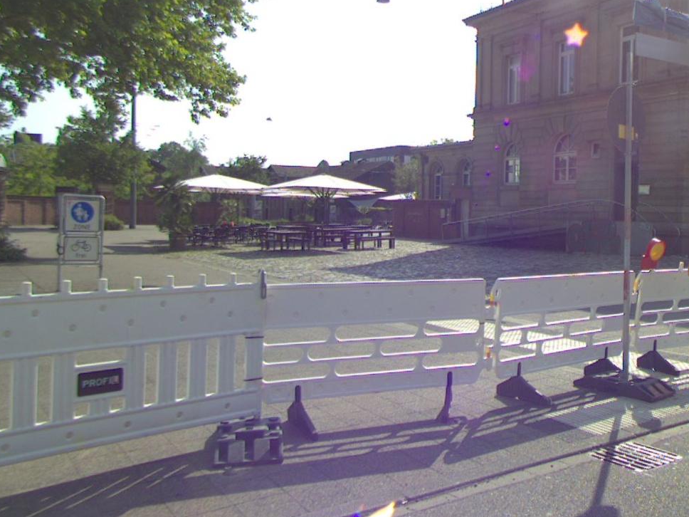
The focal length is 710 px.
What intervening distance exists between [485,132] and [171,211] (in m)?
14.0

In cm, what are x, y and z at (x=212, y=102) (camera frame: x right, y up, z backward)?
(-521, 607, -2957)

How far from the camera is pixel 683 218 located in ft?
73.5

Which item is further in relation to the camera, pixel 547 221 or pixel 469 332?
pixel 547 221

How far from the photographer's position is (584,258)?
20628 millimetres

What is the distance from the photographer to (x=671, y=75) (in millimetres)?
22334

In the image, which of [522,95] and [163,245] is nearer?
[522,95]

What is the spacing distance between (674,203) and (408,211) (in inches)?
719

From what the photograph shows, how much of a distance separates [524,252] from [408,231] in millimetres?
14987

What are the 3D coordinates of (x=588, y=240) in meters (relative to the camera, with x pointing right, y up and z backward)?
(8.70, 0.60, -24.20)

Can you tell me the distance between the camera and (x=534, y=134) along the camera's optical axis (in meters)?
29.0

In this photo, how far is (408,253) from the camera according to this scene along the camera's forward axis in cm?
2546

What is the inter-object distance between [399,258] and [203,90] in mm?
11374

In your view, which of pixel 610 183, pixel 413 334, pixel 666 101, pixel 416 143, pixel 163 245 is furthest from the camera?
pixel 416 143

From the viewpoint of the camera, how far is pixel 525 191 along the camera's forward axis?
29.6 m

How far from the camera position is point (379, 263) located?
21.8 m

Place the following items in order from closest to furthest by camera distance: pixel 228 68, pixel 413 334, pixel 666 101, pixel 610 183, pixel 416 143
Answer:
pixel 413 334 < pixel 666 101 < pixel 610 183 < pixel 228 68 < pixel 416 143

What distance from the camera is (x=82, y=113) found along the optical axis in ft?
154

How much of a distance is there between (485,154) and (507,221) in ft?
11.0

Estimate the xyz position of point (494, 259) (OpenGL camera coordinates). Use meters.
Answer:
(4.66, -0.04, -21.59)

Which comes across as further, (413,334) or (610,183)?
(610,183)

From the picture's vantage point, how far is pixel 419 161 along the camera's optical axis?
155ft

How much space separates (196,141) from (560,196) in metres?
55.5
